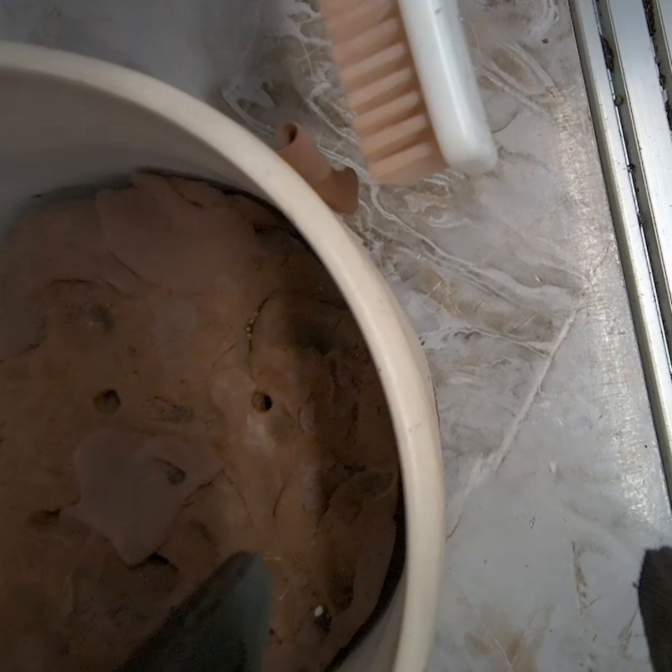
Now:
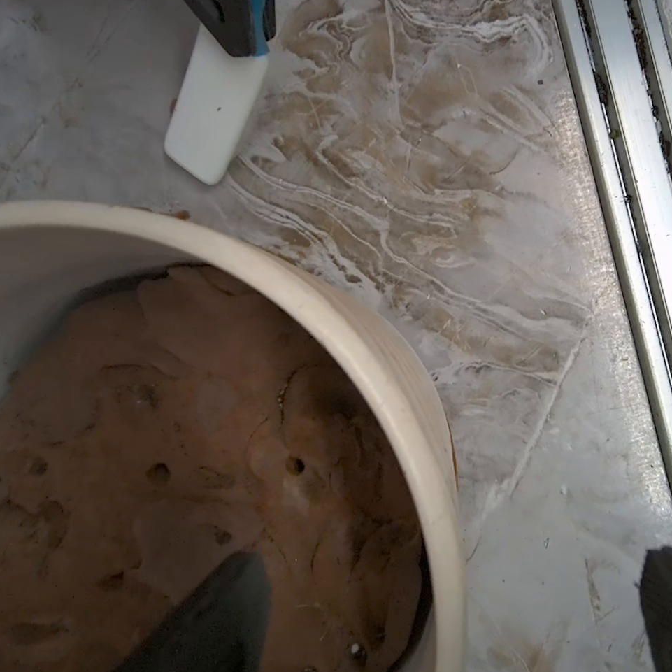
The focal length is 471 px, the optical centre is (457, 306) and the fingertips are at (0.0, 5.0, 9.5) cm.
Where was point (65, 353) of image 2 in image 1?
[10, 263]
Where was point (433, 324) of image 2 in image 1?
[422, 286]
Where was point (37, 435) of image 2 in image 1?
out of view
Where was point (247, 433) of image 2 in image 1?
[210, 361]
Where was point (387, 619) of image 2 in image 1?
[354, 578]
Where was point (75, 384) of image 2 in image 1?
[19, 297]
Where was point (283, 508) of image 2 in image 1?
[246, 447]
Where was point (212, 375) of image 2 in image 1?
[174, 294]
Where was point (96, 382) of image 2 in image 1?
[44, 297]
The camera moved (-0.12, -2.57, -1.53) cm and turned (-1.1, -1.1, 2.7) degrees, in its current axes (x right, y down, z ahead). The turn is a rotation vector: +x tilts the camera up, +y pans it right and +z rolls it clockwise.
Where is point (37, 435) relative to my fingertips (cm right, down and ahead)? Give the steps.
In image 1: out of view, so can't triangulate
Depth ≈ 17.3 cm
Right of the camera ≈ -15.4 cm
Down from the camera ≈ 4.4 cm
From the fingertips = (right, down, depth) - fingertips = (-15.4, 4.4, 17.3) - (0.0, 5.0, 9.5) = (-15.4, -0.6, 7.8) cm
Is that point where the fingertips would close? no
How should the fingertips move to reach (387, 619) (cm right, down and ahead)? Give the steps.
In image 1: (354, 578)
Lens distortion: small, but non-square pixels can throw off triangulation
Depth ≈ 17.3 cm
Right of the camera ≈ -2.6 cm
Down from the camera ≈ 10.7 cm
From the fingertips = (right, down, depth) - fingertips = (-2.6, 10.7, 17.3) - (0.0, 5.0, 9.5) = (-2.6, 5.7, 7.8) cm
Is that point where the fingertips would close? no
